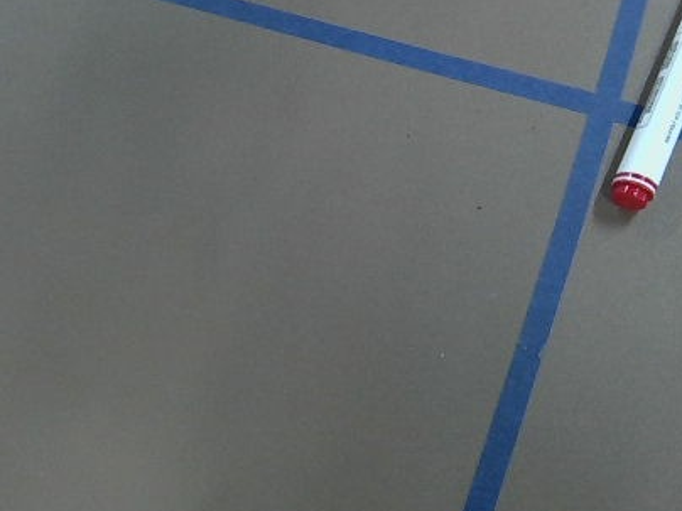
Question: Along the viewing direction, how far away is point <453, 29>?
Answer: 13.2 inches.

Question: How far off is point <367, 277> from whoever took this picture?
Answer: 12.0 inches.

Question: What's the depth of point <227, 274> in this frame?
Answer: 12.1 inches.

Question: What depth would a depth sensor at the camera report for point <113, 410>?
Answer: 11.6 inches.

Question: Along the viewing direction, how far away is point <589, 66>?
Answer: 12.8 inches.

Question: Find the real distance, not the image one, between point <237, 471> and point <367, 277>.
Answer: 3.5 inches.

